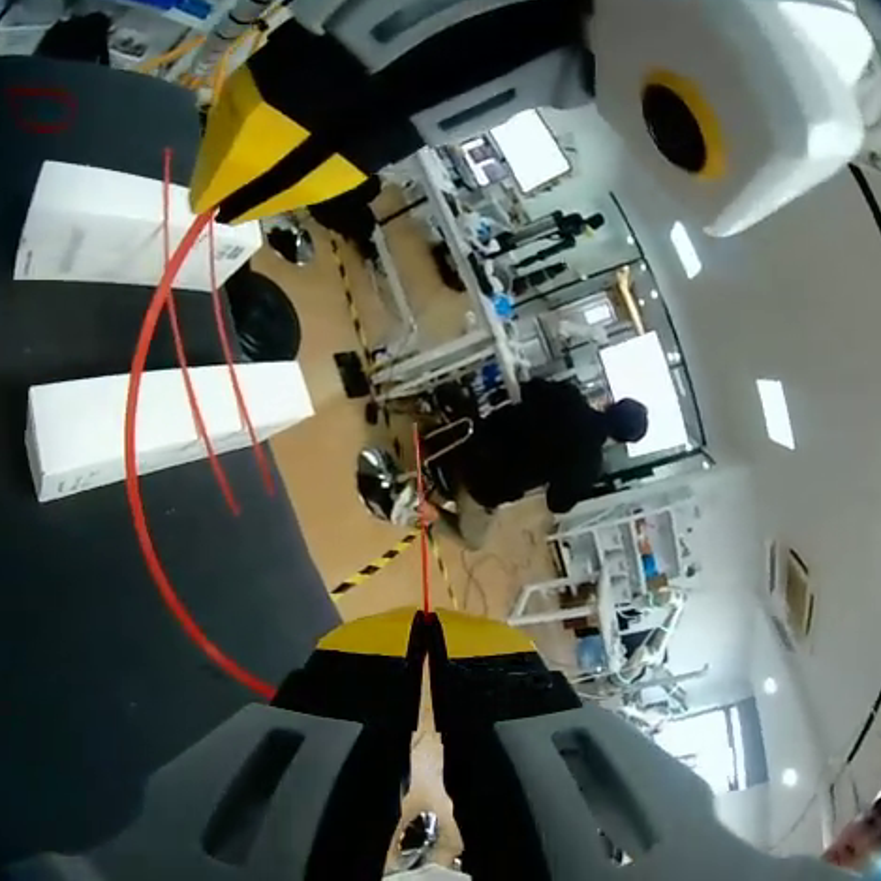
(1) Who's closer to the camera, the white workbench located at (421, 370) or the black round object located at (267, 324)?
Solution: The black round object
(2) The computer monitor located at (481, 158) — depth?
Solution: 197.4 cm
